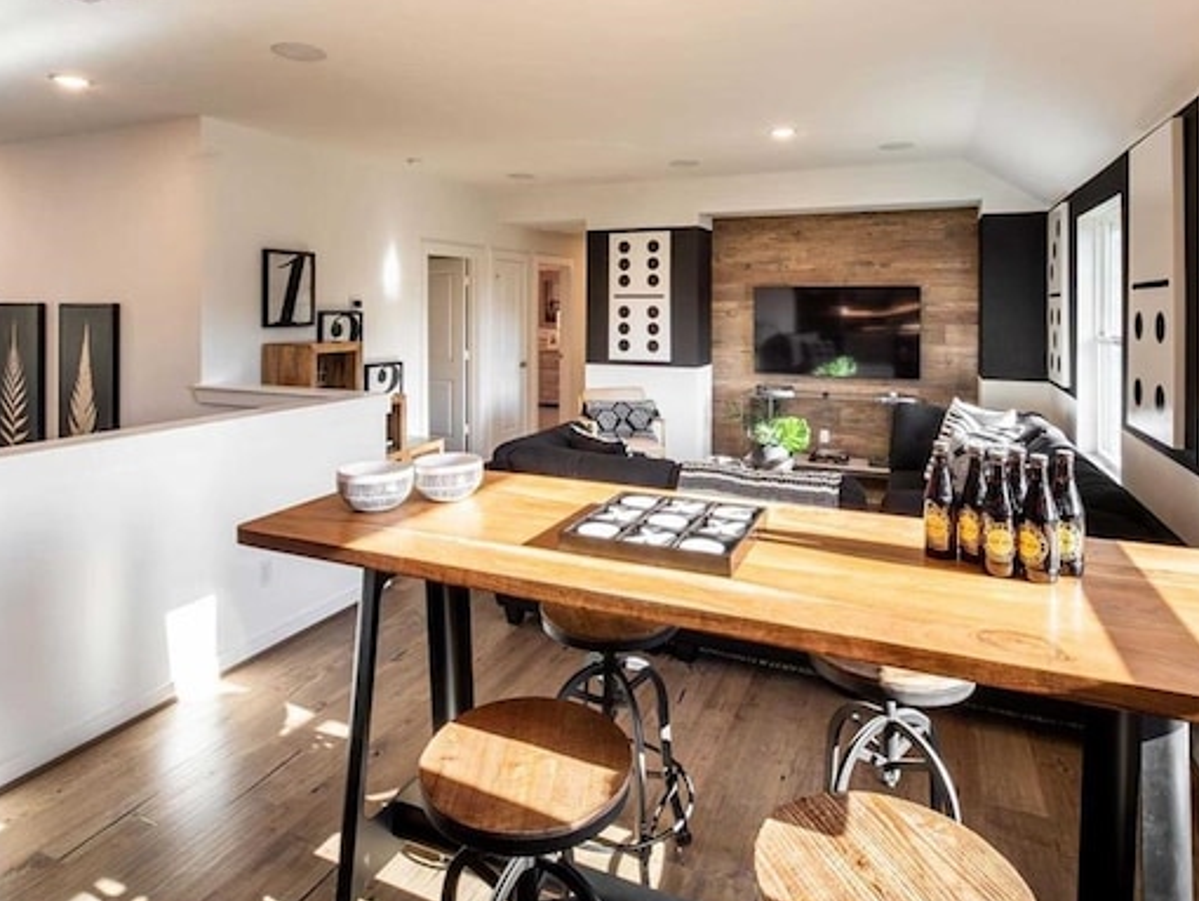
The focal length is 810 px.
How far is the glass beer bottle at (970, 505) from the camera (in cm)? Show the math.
Opposite edges: (974, 447), (967, 562)
Actual span ≈ 21.0 cm
Span in the image = √((974 − 967)² + (562 − 447)²) = 115 px
Distance from the camera = focal length × actual span ÷ span in the image = 810 × 21.0 ÷ 115 = 147.9 cm
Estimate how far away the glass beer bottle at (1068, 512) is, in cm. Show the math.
Opposite edges: (1063, 449), (1075, 576)
Actual span ≈ 22.0 cm
Span in the image = √((1075 − 1063)² + (576 − 449)²) = 128 px
Distance from the camera = focal length × actual span ÷ span in the image = 810 × 22.0 ÷ 128 = 139.2 cm
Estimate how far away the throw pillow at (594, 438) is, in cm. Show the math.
Opposite edges: (566, 435), (628, 448)
Actual span ≈ 32.6 cm
Span in the image = √((628 − 566)² + (448 − 435)²) = 63 px
Distance from the camera = focal length × actual span ÷ span in the image = 810 × 32.6 ÷ 63 = 419.1 cm
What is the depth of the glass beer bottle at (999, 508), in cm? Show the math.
Opposite edges: (999, 453), (999, 577)
Actual span ≈ 21.9 cm
Span in the image = 577 − 453 = 124 px
Distance from the camera = focal length × actual span ÷ span in the image = 810 × 21.9 ÷ 124 = 143.1 cm
